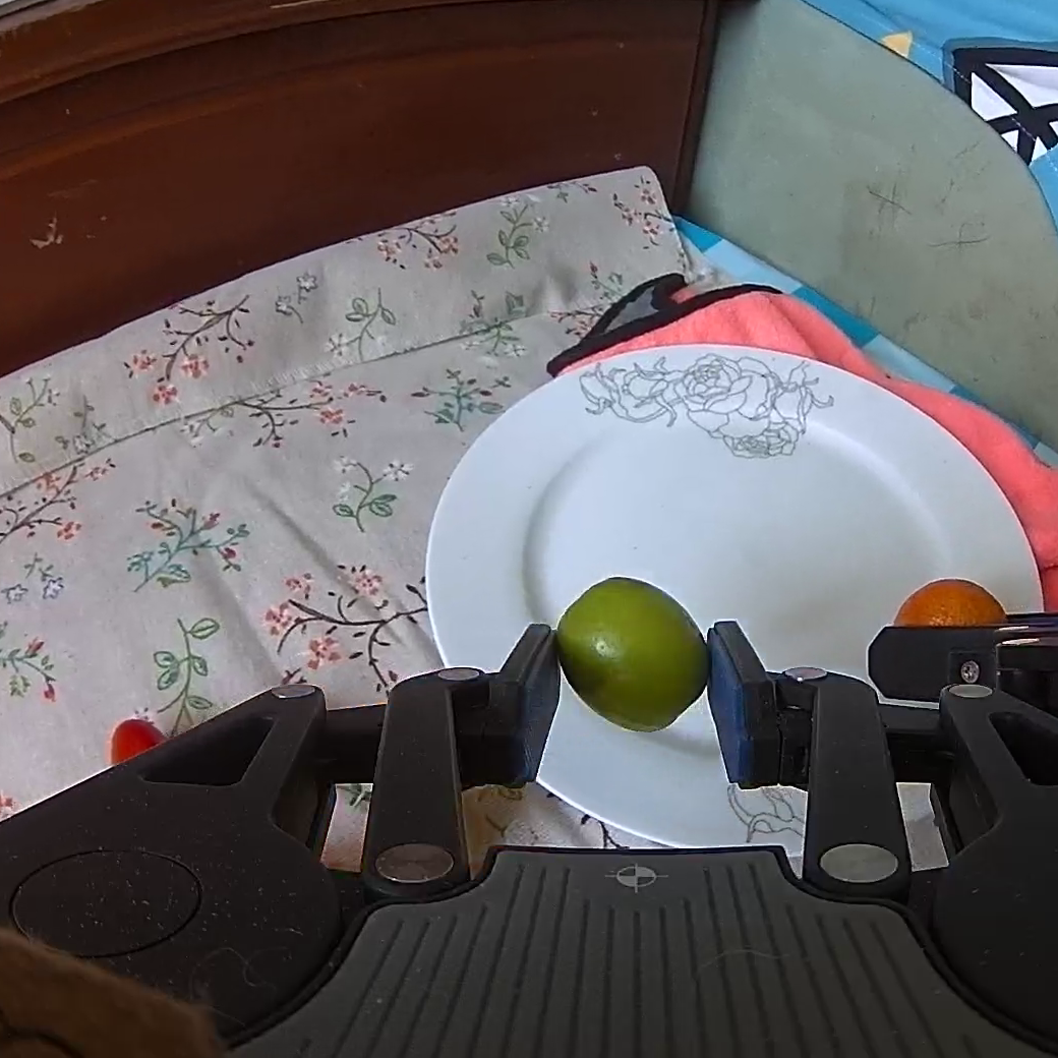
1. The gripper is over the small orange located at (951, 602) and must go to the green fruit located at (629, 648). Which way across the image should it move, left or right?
Left
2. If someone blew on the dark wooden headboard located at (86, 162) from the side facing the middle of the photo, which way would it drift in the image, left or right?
Left
